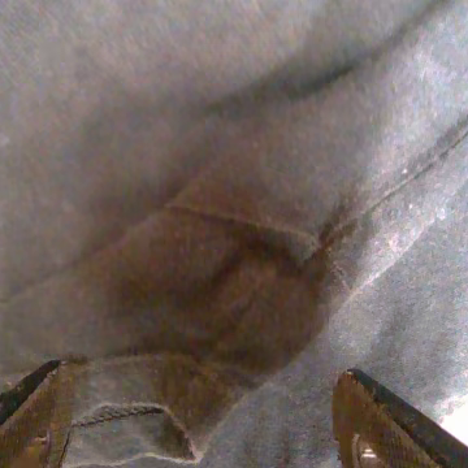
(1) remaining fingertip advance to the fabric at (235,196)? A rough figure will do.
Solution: roughly 3 centimeters
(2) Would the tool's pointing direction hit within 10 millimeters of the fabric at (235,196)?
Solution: no
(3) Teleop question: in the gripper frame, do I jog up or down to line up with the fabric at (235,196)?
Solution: up
